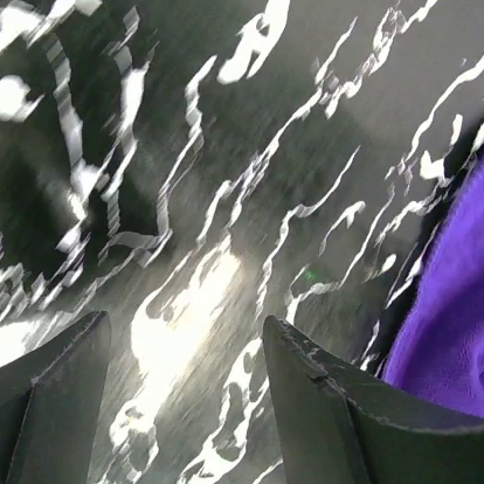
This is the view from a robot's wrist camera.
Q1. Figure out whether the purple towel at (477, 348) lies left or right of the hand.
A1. right

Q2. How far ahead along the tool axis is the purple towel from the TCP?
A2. 38 mm

